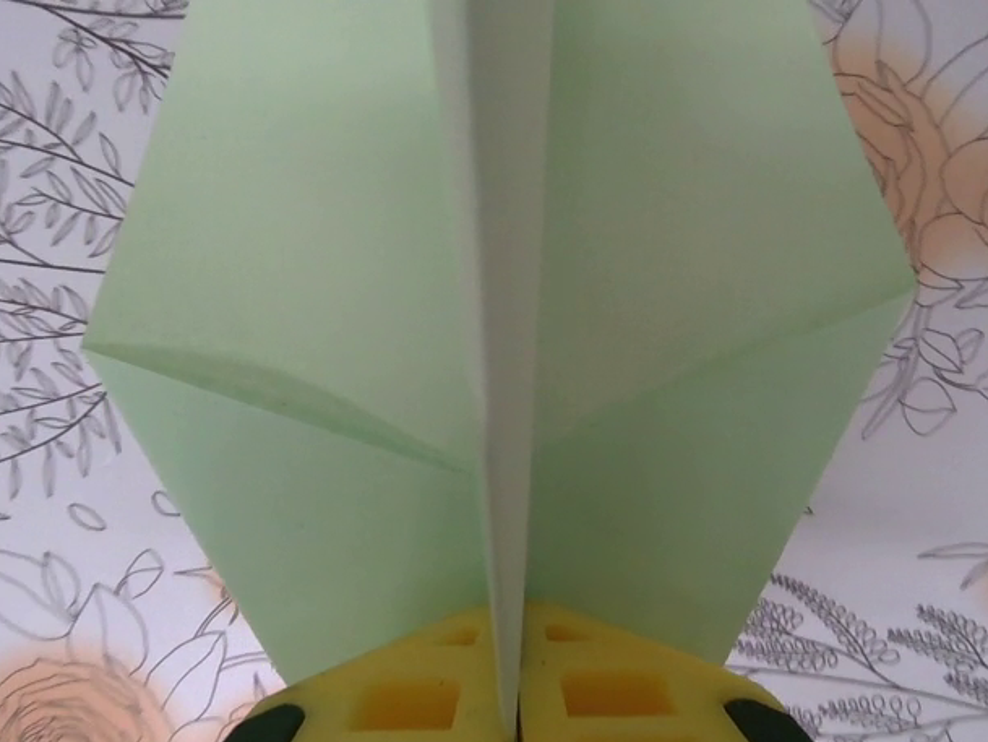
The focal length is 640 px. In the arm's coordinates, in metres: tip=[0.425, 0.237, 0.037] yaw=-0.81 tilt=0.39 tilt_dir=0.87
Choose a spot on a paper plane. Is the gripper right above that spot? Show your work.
Paper plane: at (304, 244)
Spot straight below the gripper: (514, 580)
Error right in the picture: about -0.024 m
Error up in the picture: about 0.055 m
Picture right, in the arm's axes = (cos(yaw), sin(yaw)) = (cos(-0.81), sin(-0.81)) = (0.689, -0.724)
Picture up, in the arm's axes = (-sin(yaw), cos(yaw)) = (0.724, 0.689)
Move = error right * picture right + error up * picture up = -0.024 * (0.689, -0.724) + 0.055 * (0.724, 0.689) = (0.023, 0.055) m
Goal = tip + move = (0.425, 0.237) + (0.023, 0.055) = (0.448, 0.292) m
Distance to move = sqrt(0.023^2 + 0.055^2) = 0.060 m
Lined up (within 0.02 m)? 0.060 >= 0.02, so no
